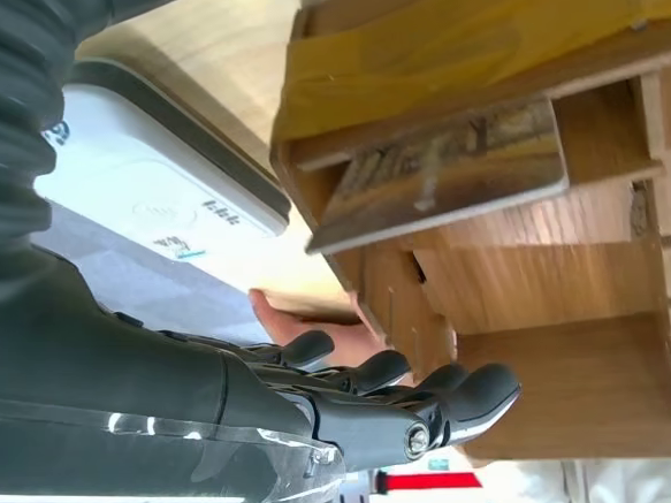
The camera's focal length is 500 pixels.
In this image, the depth of the reader @ (155, 193) is roughly 9.8 inches.
A straight line from the spot at pixel (563, 37) to the brown printed key card @ (439, 175) would be 1.9 inches long.
From where the picture was taken, the brown printed key card @ (439, 175) is about 4.2 inches away.
From the look of it, the spot at pixel (527, 193) is 3.3 inches from the camera.
The spot at pixel (501, 70) has a depth from the camera of 4.9 inches.
In the real scene, the spot at pixel (74, 128) and the reader @ (155, 193) are separated by 1.9 inches, point to point.
Of the spot at pixel (561, 358) and the spot at pixel (563, 37), the more remote from the camera is the spot at pixel (561, 358).
Measured from the camera, the spot at pixel (235, 116) is 9.5 inches away.
